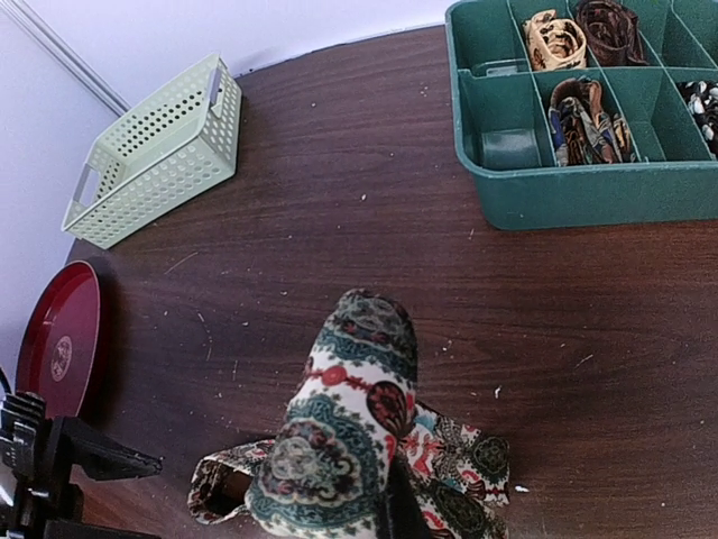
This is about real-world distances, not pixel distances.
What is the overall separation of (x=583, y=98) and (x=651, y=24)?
0.182 m

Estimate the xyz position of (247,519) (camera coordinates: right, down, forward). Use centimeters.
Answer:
(-9.5, 20.6, 25.5)

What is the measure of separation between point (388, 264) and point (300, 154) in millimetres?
183

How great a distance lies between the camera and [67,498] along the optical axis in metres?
0.187

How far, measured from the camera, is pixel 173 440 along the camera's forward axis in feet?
1.018

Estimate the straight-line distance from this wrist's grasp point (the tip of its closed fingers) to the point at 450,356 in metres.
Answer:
0.177

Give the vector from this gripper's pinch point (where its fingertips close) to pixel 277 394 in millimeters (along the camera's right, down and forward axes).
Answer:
(-72, 49, 202)

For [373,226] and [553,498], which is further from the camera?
[373,226]

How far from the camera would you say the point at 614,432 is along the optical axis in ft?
0.638

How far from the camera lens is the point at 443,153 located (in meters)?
0.338

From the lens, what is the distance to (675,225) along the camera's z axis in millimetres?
229

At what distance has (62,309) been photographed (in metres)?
0.493

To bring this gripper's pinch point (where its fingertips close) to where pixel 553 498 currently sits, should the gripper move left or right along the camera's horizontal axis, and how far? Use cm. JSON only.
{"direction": "right", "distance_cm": 11.9}

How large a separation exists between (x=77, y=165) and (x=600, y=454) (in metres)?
0.920

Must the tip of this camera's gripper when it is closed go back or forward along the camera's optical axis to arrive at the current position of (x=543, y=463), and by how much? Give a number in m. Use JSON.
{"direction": "forward", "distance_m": 0.113}

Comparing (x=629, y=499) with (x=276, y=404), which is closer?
(x=629, y=499)

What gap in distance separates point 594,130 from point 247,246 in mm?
327

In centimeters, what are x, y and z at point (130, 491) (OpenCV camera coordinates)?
(-24.6, 23.6, 30.1)

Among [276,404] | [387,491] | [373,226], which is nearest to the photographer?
[387,491]

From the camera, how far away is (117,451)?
0.714 feet

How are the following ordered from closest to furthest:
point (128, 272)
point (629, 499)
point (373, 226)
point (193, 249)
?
point (629, 499) < point (373, 226) < point (193, 249) < point (128, 272)

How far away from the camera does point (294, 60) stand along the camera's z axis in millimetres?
520

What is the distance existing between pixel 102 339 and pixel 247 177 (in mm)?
269

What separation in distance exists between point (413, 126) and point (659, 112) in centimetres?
24.0

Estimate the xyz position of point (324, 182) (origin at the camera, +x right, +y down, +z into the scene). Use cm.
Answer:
(-4.0, -8.4, 37.5)

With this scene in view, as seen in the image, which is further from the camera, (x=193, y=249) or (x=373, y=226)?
(x=193, y=249)

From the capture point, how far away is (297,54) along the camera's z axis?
0.554 m
